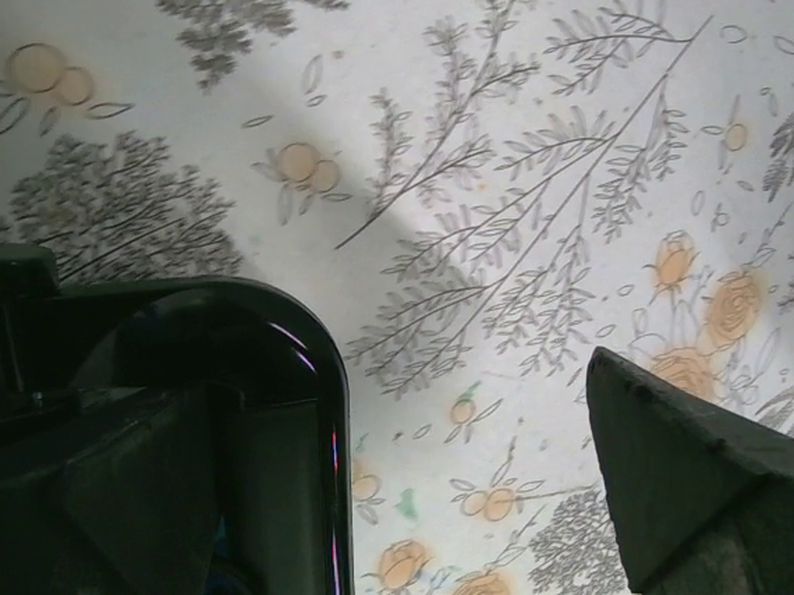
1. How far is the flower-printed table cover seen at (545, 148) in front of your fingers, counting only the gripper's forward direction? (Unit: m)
approx. 0.065 m
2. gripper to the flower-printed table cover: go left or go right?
right
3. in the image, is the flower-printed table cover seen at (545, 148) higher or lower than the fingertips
higher
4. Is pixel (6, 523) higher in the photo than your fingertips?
no
